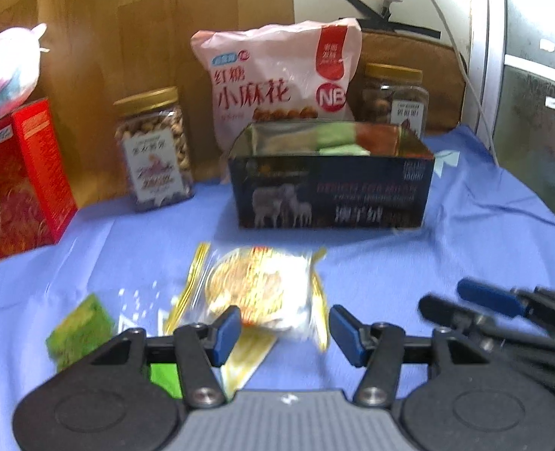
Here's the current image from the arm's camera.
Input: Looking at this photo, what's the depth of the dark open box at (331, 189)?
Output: approx. 27 cm
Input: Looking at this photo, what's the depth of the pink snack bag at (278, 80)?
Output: approx. 34 cm
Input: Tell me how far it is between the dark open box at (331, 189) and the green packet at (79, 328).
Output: approx. 26 cm
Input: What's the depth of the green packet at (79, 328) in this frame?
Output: approx. 18 cm
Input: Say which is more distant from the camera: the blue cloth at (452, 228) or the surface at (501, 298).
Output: the blue cloth at (452, 228)
